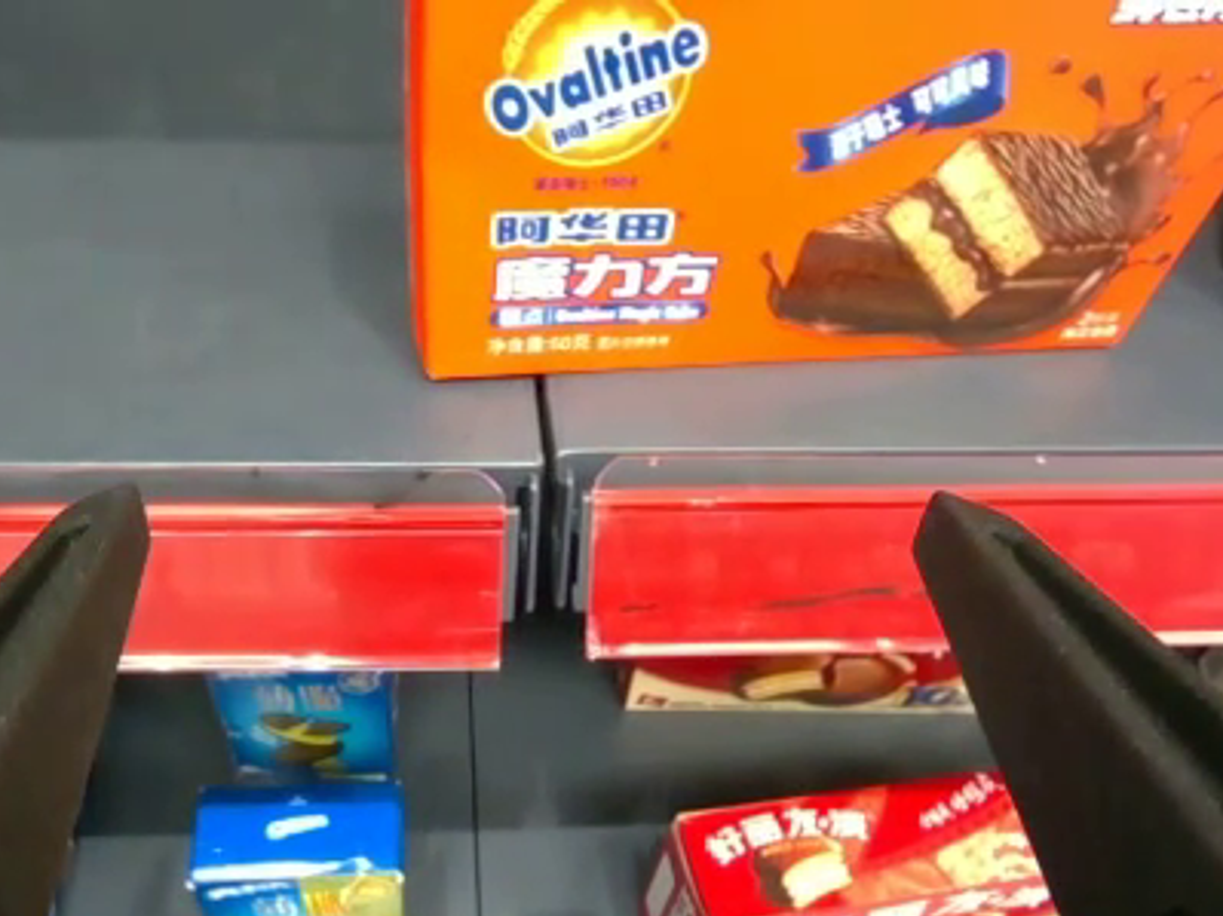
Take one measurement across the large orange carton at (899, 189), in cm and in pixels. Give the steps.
Physical size ~ 17.5 cm
Opposite edges: (412, 189), (1221, 189)
Size in the image = 1221 - 412 = 809 px
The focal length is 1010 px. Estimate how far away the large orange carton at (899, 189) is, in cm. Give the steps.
Distance from the camera = focal length * physical size / size in the image = 1010 * 17.5 / 809 = 21.8 cm
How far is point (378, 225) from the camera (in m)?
0.28
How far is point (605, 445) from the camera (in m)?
0.23
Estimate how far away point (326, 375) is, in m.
0.24
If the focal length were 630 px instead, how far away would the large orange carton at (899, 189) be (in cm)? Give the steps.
Distance from the camera = focal length * physical size / size in the image = 630 * 17.5 / 809 = 13.6 cm
